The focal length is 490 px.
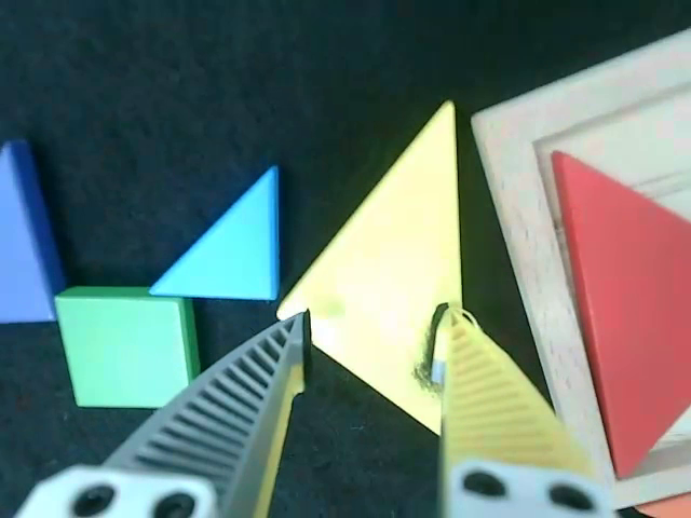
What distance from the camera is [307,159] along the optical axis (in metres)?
0.12

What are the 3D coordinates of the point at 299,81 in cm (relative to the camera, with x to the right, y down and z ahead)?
(-0.8, -4.0, 11.4)

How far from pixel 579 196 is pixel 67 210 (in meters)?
0.13

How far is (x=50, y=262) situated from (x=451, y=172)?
10.4 cm

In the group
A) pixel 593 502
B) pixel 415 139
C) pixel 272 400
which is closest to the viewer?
pixel 593 502

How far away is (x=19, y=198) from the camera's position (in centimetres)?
12.0

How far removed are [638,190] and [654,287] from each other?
0.03m

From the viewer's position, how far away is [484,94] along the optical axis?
113 millimetres

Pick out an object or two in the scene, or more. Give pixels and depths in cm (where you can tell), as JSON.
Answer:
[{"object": "large yellow triangle", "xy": [395, 248]}, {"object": "green square", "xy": [127, 344], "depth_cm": 12.9}, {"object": "light blue triangle", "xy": [232, 253], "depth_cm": 12.1}]

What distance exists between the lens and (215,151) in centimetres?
12.0

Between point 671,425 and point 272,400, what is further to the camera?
point 671,425

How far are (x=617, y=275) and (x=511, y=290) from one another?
2.4cm

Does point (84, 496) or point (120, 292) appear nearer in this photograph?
point (84, 496)

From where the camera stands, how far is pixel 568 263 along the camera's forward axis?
0.397ft

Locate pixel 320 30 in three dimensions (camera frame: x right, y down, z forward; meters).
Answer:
(-0.003, -0.050, 0.110)

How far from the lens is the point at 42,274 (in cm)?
12.6

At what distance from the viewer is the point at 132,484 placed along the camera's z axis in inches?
2.75

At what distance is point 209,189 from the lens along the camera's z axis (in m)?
0.12
